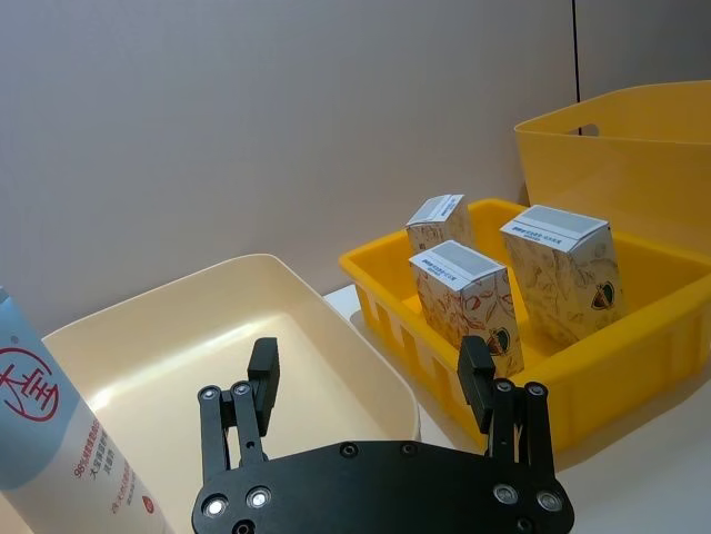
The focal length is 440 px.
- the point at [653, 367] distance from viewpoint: 253 millimeters
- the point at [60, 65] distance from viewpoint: 360 millimeters
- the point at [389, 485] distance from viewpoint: 121 millimeters
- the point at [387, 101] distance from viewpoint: 474 millimeters
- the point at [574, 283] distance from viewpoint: 271 millimeters
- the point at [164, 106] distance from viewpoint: 398 millimeters
